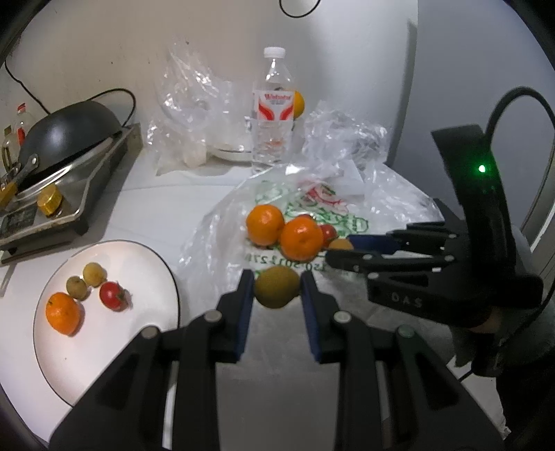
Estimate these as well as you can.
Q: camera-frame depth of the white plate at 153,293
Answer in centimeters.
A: 16.5 centimeters
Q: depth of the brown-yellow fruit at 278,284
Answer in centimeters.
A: 10.6 centimeters
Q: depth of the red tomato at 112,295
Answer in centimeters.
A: 13.7 centimeters
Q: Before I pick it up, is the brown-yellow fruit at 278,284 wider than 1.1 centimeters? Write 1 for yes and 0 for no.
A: 1
